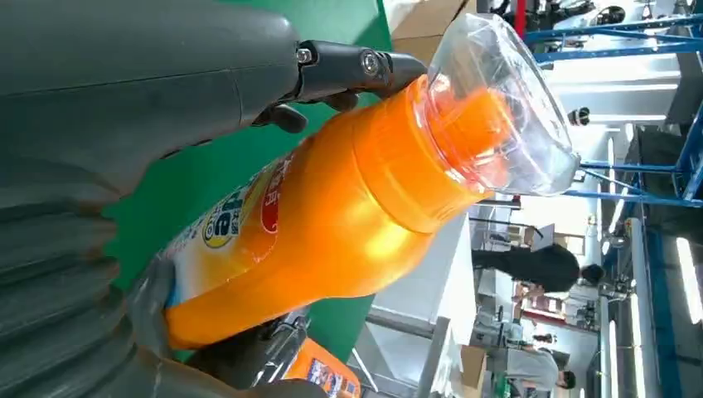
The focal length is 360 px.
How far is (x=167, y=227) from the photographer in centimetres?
33.4

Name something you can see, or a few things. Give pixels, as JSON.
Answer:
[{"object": "bottle", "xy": [332, 215]}, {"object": "clear cap", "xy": [506, 107]}]

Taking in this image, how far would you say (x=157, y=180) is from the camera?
320mm

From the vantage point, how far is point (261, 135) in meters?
0.430
